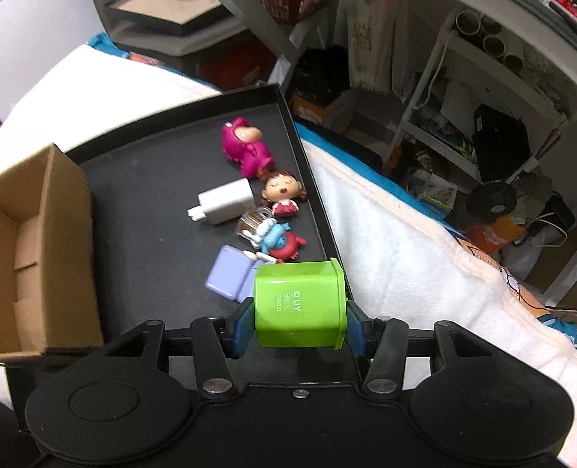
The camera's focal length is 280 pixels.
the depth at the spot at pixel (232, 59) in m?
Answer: 0.562 metres
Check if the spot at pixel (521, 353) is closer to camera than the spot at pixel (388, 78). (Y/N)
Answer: Y
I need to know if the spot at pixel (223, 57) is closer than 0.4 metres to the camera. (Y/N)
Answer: N
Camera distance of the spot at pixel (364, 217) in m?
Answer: 0.251 metres
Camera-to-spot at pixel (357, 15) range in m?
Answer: 0.405 metres
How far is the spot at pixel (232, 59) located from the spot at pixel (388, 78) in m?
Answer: 0.357 metres
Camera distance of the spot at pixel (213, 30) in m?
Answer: 0.443 metres
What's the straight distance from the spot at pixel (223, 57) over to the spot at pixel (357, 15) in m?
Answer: 0.309 metres
